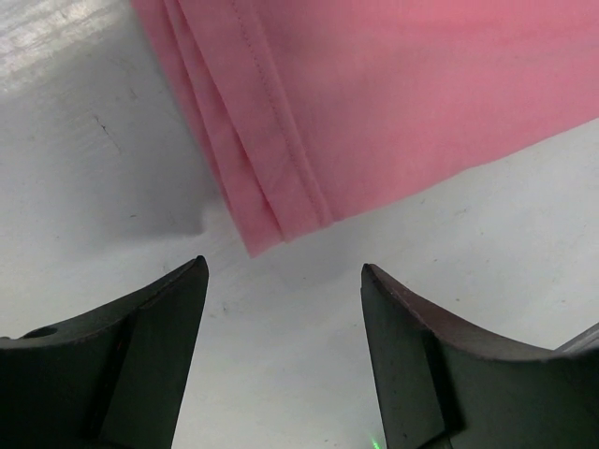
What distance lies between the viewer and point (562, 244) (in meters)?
0.264

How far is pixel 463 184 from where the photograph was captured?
202mm

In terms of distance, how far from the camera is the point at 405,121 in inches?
6.56

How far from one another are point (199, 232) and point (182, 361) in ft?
0.201

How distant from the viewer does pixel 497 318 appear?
290 mm

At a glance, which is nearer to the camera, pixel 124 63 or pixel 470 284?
pixel 124 63

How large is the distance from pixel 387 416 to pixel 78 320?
0.088 metres

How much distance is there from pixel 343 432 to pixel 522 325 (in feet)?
0.581

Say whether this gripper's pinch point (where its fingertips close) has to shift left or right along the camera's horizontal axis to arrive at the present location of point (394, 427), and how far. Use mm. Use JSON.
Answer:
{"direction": "right", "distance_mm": 32}

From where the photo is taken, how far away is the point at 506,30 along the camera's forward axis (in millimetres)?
161

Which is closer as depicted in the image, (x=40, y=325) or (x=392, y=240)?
(x=40, y=325)

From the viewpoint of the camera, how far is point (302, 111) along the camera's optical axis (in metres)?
0.150

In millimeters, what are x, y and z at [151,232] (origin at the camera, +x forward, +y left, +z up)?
(158, 63, -2)

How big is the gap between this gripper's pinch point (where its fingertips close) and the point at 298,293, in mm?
58

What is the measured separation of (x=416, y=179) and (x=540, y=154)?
91 mm

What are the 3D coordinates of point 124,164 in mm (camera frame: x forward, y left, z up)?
(139, 67, 24)

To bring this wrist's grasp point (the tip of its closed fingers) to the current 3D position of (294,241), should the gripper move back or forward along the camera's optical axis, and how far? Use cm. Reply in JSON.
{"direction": "forward", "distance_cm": 3.6}

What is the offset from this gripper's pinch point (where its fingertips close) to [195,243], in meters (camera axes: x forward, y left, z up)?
(0.018, 0.041, 0.010)

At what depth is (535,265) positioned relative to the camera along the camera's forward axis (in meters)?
0.268

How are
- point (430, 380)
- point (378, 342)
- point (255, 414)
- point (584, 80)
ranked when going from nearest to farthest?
point (430, 380) → point (378, 342) → point (584, 80) → point (255, 414)

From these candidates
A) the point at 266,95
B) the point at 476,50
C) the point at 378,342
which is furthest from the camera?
the point at 476,50

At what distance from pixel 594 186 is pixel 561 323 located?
0.151 meters

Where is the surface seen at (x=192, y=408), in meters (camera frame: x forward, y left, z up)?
(0.226, 0.066, -0.113)

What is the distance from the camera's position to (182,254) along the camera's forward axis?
168mm

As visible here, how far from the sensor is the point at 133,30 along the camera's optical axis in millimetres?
119

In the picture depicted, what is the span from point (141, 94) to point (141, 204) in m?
0.044

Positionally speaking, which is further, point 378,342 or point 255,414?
point 255,414
